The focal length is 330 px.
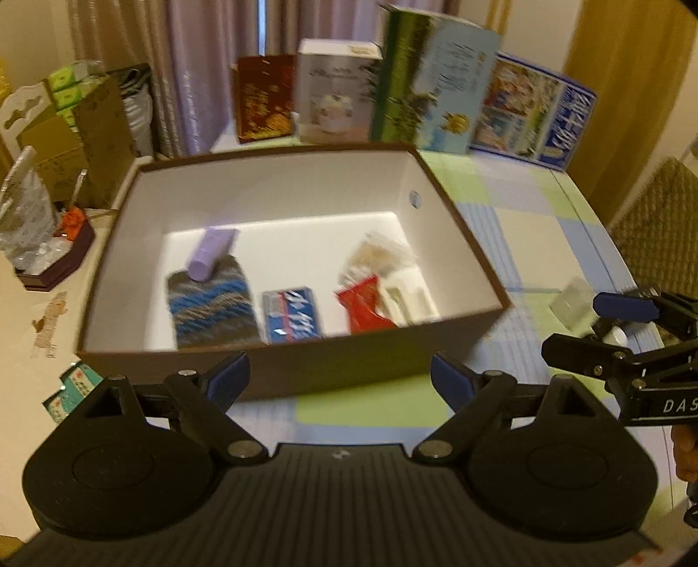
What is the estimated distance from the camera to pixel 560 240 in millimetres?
467

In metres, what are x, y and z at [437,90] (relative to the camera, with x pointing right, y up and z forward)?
(0.168, 0.327, 0.481)

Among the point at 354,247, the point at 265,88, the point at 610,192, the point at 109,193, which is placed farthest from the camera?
the point at 109,193

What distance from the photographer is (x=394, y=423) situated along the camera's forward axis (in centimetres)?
27.9

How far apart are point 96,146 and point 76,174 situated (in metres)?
0.115

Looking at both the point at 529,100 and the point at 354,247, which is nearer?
the point at 354,247

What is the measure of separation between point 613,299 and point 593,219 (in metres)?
0.497

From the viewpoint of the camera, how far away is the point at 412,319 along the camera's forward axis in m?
0.323

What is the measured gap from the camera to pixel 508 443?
57 millimetres

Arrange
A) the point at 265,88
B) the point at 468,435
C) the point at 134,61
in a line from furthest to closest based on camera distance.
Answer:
1. the point at 134,61
2. the point at 265,88
3. the point at 468,435

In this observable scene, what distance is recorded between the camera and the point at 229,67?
1.193 meters

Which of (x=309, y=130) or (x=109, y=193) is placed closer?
(x=309, y=130)

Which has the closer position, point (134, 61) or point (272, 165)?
point (272, 165)

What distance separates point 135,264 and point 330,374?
23.7cm

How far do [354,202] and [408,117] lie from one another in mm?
239

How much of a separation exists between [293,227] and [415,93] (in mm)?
324

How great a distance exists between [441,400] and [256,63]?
0.551 metres

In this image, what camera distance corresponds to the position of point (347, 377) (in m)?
0.268

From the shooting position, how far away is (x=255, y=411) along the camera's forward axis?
0.902 ft

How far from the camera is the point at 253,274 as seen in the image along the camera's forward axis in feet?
1.221

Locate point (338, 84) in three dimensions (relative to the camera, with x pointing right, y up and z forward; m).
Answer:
(-0.005, 0.323, 0.476)

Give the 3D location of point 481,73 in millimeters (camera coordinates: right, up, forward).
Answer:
(245, 356, 447)

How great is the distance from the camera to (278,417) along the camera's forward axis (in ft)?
0.899
